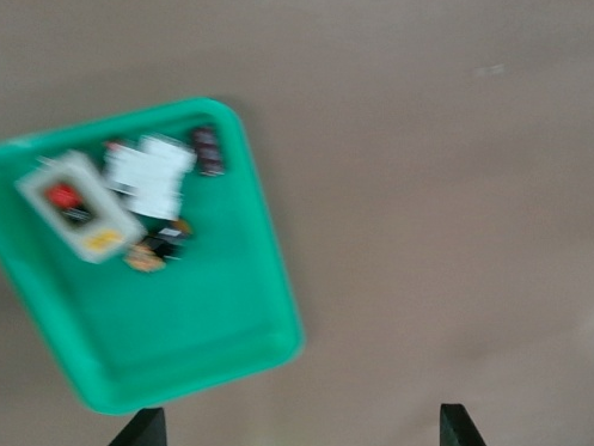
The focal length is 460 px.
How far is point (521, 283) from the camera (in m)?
0.66
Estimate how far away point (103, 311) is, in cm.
53.1
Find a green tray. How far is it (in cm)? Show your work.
Pixel: (189, 330)
Endpoints: (89, 122), (172, 398)
Apparent size = √((172 − 89)² + (398 − 122)²) = 288 px
Real size ≈ 33.1 cm
Depth = focal length × real size / apparent size = 460 × 33.1 / 288 = 52.9 cm
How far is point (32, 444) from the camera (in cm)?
58.0
